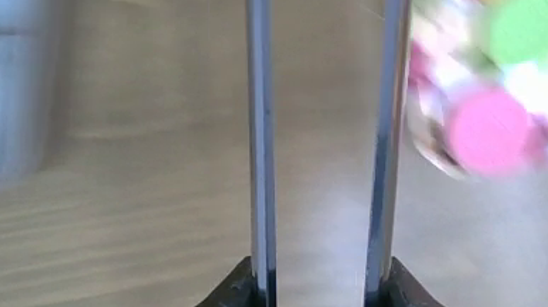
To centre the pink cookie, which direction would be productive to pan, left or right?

right

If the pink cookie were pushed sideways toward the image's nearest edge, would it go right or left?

right

